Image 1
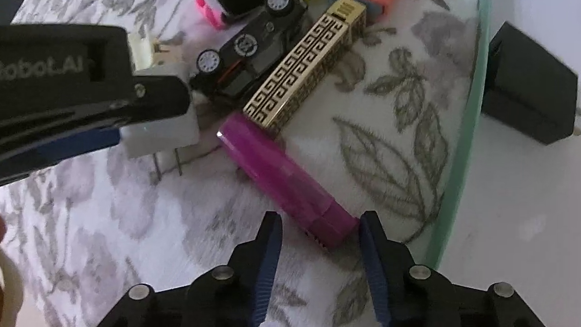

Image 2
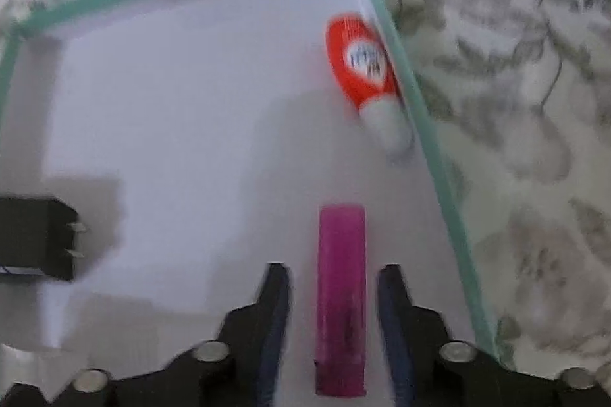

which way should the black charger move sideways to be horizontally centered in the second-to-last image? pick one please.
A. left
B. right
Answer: A. left
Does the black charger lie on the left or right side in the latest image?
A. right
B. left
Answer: B. left
